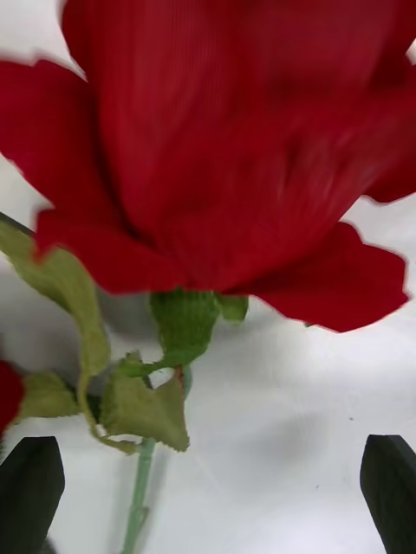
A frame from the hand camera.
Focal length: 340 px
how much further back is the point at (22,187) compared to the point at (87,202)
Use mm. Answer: 47
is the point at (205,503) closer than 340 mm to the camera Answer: yes
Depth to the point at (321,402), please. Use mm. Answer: 131
